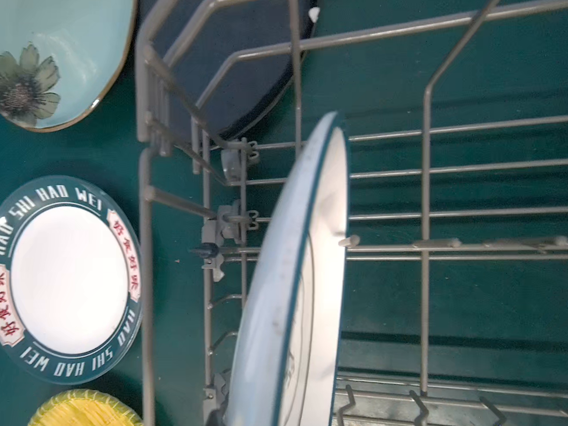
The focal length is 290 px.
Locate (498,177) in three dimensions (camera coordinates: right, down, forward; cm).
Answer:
(15.3, -2.1, 25.0)

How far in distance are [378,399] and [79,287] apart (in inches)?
11.89

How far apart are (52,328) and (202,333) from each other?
17.2 cm

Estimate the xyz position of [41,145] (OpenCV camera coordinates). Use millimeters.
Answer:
(-264, -69, 288)

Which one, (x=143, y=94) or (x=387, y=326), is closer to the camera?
(x=143, y=94)

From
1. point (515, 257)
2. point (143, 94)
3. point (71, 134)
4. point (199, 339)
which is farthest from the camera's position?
point (71, 134)

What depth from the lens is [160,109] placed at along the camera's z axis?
133 mm

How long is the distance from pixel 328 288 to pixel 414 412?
14.8 centimetres

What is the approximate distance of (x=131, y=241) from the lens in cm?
25.4

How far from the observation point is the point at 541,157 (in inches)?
9.81

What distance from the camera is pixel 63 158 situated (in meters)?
0.284

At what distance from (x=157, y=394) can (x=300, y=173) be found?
0.914 feet

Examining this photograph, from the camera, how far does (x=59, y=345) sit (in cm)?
26.2

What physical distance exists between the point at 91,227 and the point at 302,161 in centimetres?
27.1

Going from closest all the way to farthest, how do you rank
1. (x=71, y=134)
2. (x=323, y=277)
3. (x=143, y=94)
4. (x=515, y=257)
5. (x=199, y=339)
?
(x=143, y=94), (x=323, y=277), (x=515, y=257), (x=199, y=339), (x=71, y=134)

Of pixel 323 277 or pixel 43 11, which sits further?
pixel 43 11

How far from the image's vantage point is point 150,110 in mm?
122

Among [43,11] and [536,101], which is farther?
[43,11]

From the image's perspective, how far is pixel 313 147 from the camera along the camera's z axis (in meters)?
0.096

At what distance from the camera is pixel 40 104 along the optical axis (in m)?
0.279

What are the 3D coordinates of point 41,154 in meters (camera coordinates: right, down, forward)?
(-0.263, -0.061, 0.287)

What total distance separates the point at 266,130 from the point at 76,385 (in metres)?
0.316

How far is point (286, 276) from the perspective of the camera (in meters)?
0.069
